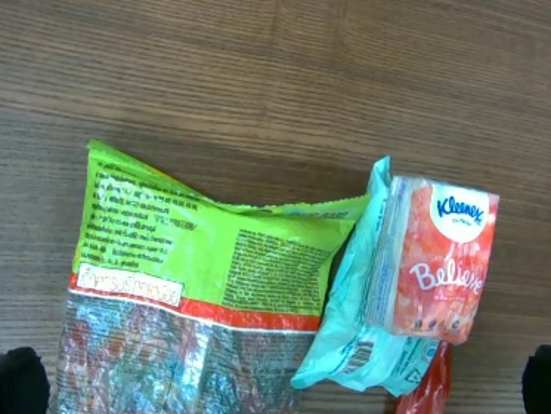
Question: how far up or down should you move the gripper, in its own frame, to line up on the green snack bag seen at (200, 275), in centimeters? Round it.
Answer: down: 6 centimeters

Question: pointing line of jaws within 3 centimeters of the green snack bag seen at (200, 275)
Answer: no

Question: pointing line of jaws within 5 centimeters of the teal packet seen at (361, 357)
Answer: no

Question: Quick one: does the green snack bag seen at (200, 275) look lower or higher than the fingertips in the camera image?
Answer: higher

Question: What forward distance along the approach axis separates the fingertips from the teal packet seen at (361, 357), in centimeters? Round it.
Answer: around 12 centimeters

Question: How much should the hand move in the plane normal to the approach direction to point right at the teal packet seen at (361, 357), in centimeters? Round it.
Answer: right: 4 centimeters, then down: 11 centimeters

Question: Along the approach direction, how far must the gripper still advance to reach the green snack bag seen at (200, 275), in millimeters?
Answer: around 121 millimeters

